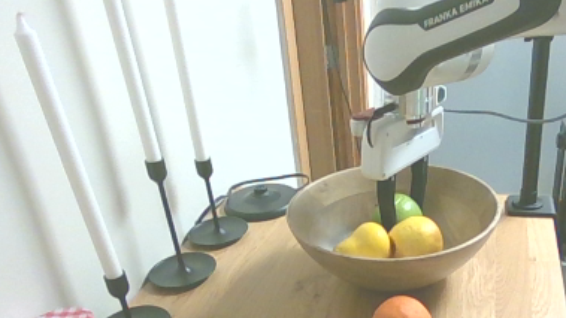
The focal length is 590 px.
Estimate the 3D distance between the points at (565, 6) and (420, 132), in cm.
34.6
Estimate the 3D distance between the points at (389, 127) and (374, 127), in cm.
2.1
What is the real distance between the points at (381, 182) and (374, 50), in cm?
21.9
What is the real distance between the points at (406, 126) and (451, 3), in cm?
24.3
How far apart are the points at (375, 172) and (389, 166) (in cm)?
2.4
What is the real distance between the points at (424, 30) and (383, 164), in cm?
20.8
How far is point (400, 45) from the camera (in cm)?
66.5
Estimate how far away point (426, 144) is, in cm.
90.9
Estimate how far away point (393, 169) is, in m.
0.836
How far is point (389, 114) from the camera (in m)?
0.822
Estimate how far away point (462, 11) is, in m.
0.609
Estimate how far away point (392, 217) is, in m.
0.886
